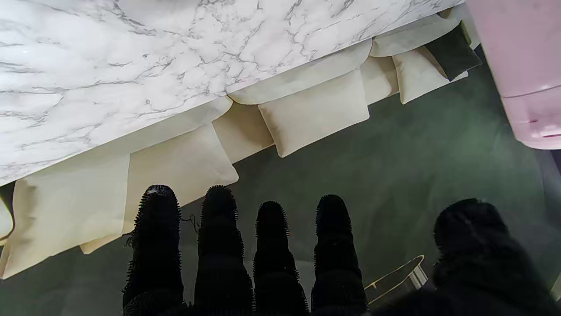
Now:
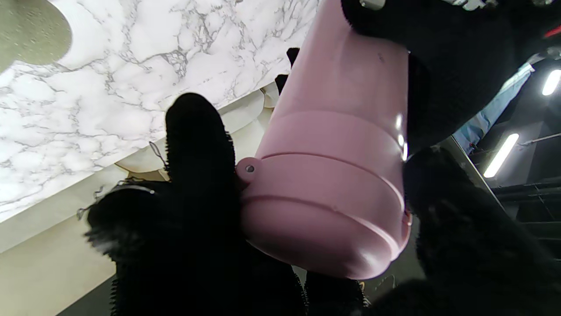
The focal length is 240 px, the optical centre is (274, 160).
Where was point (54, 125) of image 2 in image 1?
[230, 45]
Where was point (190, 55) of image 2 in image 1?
out of view
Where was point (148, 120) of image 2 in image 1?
[285, 53]
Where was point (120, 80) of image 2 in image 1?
[302, 5]
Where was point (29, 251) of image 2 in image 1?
[153, 155]
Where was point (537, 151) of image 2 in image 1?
out of view
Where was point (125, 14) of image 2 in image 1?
out of view
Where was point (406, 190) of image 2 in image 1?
on the gripper
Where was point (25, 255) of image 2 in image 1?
[150, 158]
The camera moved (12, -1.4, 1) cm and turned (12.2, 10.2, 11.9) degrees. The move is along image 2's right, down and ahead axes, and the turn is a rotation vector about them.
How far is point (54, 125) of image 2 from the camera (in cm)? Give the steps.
Match in image 1: (230, 45)
Lens distortion: small
With the camera's turn undone = (230, 45) rotated by (-12.2, -10.2, -11.9) degrees = (171, 113)
Disparity in x = 171 − 54 = 117 px
Pixels from centre = 171 − 274 = -103 px
Depth = (focal length × move right − pixels from centre × move ahead) ÷ disparity = (240 × 12 − (-103) × 1) ÷ 117 = (2880 − (-103)) ÷ 117 = 2983 ÷ 117 = 25.5 cm
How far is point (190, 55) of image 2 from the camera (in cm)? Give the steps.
Match in image 1: out of view, so can't triangulate
Depth by eye ≈ 29.3 cm
